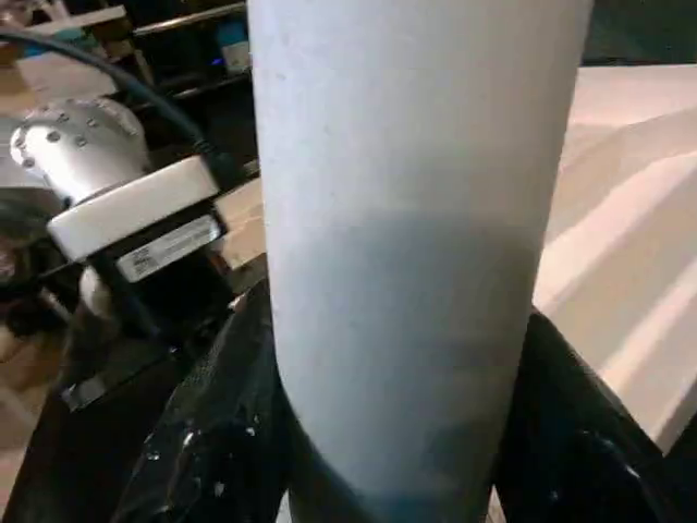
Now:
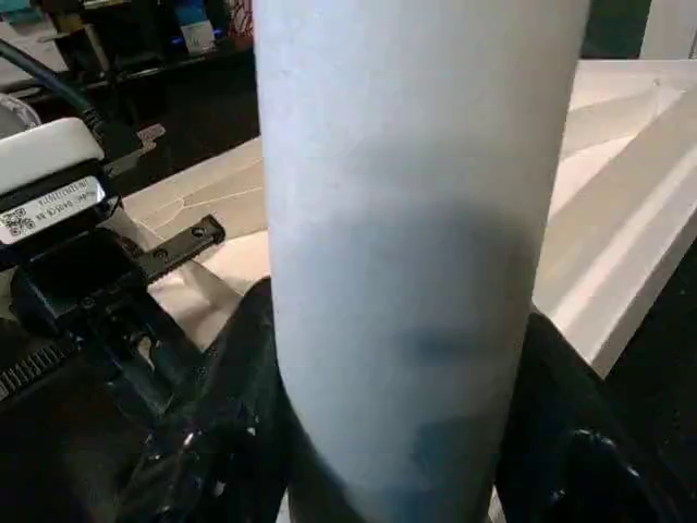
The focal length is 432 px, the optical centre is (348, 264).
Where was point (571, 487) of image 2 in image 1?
on the gripper
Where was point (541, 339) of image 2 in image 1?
on the gripper
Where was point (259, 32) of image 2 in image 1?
on the gripper
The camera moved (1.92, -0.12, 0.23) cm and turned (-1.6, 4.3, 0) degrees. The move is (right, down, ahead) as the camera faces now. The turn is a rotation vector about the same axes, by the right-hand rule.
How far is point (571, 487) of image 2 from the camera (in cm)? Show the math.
Same point in image 1: it moves with the camera, so can't triangulate
Depth by eye ≈ 6.2 cm
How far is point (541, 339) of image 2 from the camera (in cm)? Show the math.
Same point in image 1: it moves with the camera, so can't triangulate
Depth by eye ≈ 7.4 cm
